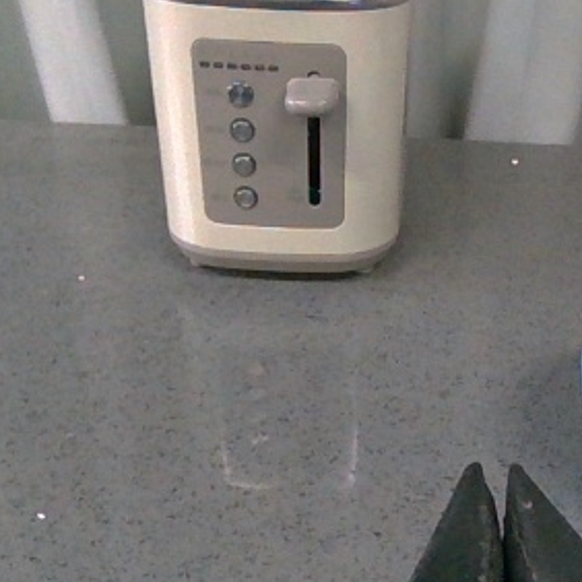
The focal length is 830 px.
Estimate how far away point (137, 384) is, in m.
0.430
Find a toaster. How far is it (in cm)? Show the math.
Position in the image: (275, 25)
Opposite edges: (155, 99), (403, 99)
Span in pixels = 403 − 155 = 248 px
True span ≈ 14.0 cm
Distance = focal length × true span / span in pixels = 830 × 14.0 / 248 = 46.9 cm
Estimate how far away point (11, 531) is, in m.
0.340
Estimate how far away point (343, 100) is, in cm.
44.9
